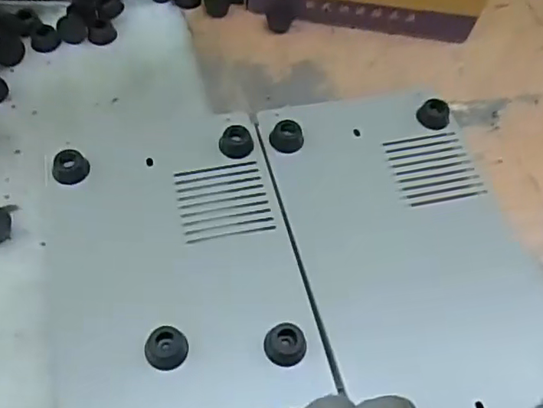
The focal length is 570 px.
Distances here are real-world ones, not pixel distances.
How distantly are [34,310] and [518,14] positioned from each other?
19.12 inches

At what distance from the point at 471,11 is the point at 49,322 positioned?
1.371 feet

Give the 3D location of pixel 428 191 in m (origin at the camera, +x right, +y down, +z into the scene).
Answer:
(0.110, -0.009, 0.408)

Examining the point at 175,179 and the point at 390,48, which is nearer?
the point at 175,179

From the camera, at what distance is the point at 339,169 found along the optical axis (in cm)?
41.8

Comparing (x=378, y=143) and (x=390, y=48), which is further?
(x=390, y=48)

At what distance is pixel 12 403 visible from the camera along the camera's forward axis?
1.073 ft

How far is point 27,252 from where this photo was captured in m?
0.38

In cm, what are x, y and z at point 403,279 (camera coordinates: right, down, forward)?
(8.6, 4.9, 37.9)

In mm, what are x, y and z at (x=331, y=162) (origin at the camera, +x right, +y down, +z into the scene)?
(43, -30, 421)

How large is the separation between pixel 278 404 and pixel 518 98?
33.3 cm

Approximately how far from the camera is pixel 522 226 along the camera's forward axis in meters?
0.42

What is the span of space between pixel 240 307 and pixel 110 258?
91mm

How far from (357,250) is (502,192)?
0.442ft

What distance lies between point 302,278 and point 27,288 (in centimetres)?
17.8

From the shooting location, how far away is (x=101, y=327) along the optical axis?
0.34 meters

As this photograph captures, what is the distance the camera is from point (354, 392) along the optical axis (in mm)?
328

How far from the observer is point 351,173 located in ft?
1.37

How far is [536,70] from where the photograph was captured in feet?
1.67

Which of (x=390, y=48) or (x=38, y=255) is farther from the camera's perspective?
(x=390, y=48)

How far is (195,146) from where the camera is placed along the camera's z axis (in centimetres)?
42.1

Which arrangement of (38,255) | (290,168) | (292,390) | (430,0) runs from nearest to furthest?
(292,390) < (38,255) < (290,168) < (430,0)

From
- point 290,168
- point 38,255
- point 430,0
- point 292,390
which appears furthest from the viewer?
point 430,0
